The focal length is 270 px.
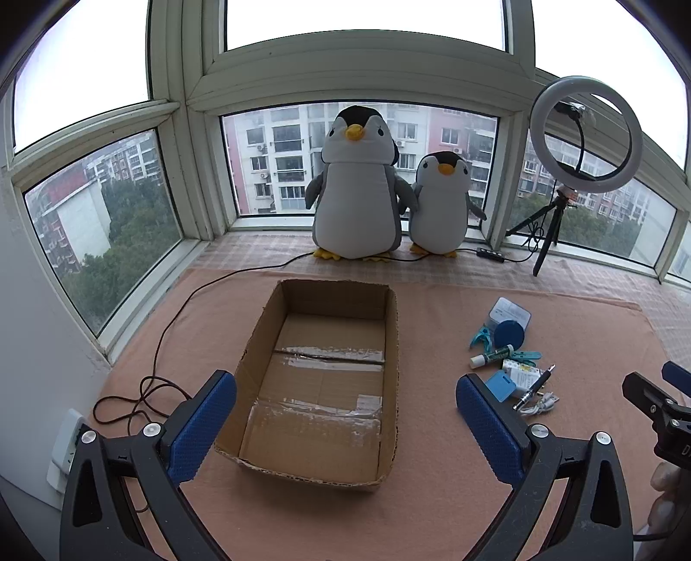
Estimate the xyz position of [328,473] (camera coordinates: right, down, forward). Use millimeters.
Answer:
(-20, 190, 234)

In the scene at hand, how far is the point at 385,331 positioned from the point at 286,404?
174 millimetres

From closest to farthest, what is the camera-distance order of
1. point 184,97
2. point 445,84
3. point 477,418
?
1. point 477,418
2. point 445,84
3. point 184,97

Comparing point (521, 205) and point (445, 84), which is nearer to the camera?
point (445, 84)

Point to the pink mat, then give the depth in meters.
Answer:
(432, 495), 0.212 meters

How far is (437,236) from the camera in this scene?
1.657ft

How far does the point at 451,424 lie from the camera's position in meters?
0.28

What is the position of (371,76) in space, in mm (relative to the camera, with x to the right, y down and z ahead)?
(45, -399, 365)

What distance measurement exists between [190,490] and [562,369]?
0.55m

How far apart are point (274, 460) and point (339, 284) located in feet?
0.82

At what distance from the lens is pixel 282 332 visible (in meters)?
0.39

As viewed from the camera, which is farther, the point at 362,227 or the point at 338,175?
the point at 362,227

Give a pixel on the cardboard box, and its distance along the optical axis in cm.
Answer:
[322, 378], 32.8 cm

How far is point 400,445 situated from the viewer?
0.26 meters

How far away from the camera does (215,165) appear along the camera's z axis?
53.4cm

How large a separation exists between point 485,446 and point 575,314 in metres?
0.53

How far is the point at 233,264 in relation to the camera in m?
0.54

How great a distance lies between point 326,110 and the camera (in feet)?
1.55

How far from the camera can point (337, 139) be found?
0.40 metres
